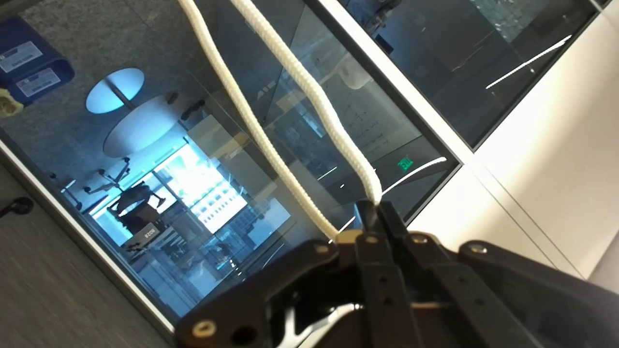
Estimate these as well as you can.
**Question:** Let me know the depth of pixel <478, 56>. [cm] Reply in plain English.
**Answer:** Estimated at 367cm.

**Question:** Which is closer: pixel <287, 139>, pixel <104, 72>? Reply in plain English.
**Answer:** It's pixel <104, 72>.

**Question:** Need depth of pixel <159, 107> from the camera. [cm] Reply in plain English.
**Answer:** I'd say 324cm.

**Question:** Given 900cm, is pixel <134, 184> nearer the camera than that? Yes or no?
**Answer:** Yes.

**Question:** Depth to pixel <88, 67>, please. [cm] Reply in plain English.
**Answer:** Depth: 287cm.

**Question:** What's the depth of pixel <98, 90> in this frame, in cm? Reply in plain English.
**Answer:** The camera is 318cm from pixel <98, 90>.

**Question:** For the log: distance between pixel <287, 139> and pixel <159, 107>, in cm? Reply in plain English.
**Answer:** I'd say 168cm.

